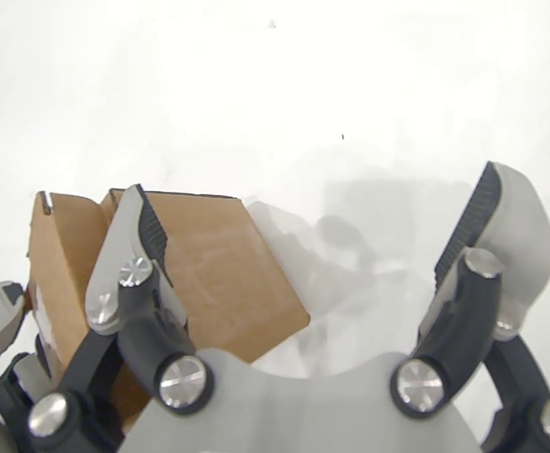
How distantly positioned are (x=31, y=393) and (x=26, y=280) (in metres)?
0.156

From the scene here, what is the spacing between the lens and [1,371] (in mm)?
307

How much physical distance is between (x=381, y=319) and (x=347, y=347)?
23mm

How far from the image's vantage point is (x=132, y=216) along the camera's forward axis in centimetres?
10.2

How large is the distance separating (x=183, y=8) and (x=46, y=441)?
0.297 m

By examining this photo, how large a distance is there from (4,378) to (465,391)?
0.233 metres

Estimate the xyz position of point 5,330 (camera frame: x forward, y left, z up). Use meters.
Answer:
(0.147, 0.115, -0.045)

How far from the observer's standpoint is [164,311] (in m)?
0.089

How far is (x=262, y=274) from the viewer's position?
6.76 inches

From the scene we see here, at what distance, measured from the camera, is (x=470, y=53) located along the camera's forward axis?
0.509ft

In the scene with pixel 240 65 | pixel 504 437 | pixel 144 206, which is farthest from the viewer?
pixel 240 65

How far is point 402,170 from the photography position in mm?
168

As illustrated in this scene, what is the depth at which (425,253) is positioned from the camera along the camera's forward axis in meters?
0.161

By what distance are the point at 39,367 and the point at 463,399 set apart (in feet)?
0.710

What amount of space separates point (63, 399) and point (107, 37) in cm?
33.7

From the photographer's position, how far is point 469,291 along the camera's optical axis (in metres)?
0.077

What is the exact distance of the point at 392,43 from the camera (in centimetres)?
17.4

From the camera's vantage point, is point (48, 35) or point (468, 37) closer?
point (468, 37)

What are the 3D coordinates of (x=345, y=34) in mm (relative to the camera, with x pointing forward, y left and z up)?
(187, -48, 123)

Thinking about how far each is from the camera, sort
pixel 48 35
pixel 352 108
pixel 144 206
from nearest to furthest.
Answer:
1. pixel 144 206
2. pixel 352 108
3. pixel 48 35

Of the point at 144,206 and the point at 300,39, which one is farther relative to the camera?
the point at 300,39

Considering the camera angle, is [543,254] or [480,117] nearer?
[543,254]

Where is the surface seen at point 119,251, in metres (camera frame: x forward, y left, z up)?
(0.095, 0.042, -0.007)
